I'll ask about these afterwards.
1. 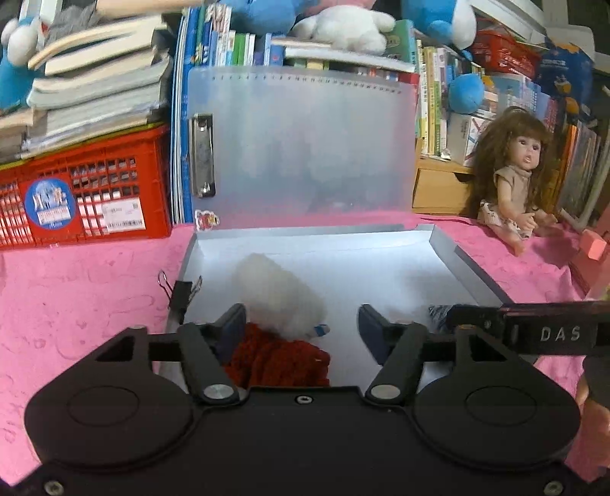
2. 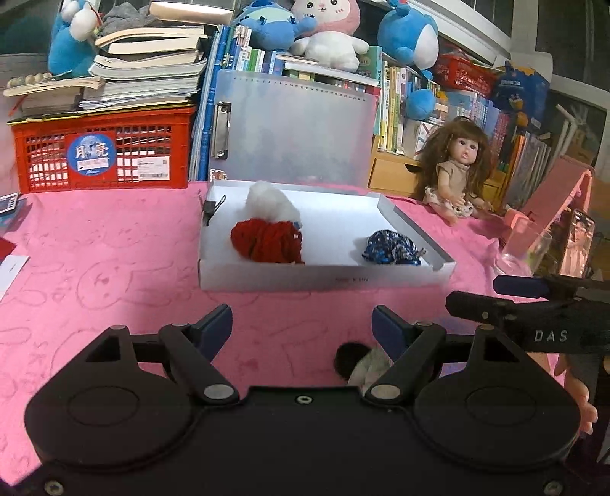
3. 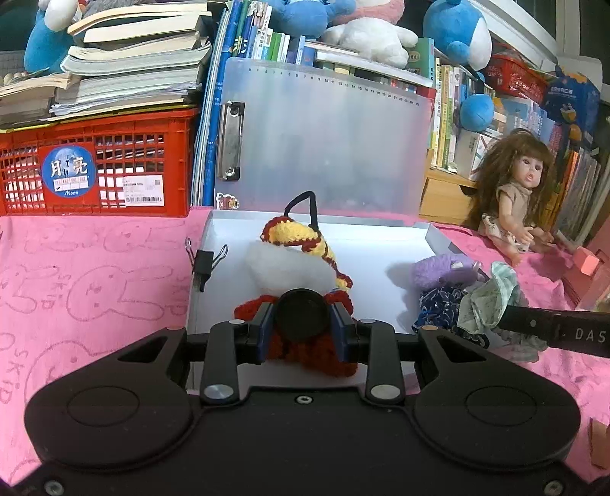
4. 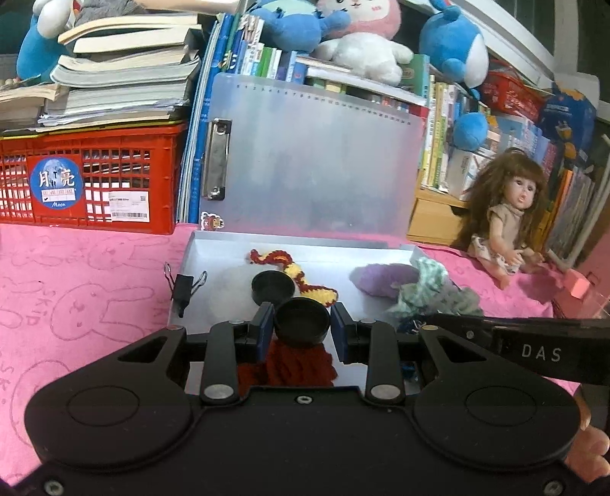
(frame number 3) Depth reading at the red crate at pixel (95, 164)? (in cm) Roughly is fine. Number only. 30
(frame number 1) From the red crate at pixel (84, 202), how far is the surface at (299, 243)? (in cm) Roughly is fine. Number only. 30
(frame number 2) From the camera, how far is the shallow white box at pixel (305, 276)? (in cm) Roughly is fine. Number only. 28
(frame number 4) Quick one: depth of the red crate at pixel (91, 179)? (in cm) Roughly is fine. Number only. 30
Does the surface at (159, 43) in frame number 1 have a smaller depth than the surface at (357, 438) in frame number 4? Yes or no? no
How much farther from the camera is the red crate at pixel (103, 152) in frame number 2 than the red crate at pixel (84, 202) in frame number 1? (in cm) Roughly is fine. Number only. 10
